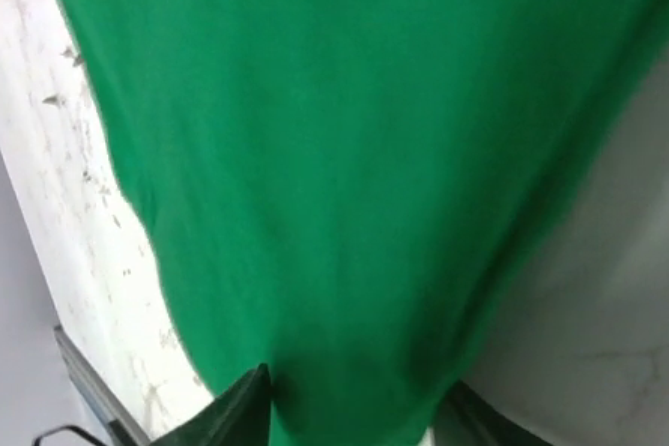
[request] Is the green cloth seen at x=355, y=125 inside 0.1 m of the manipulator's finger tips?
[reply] Yes
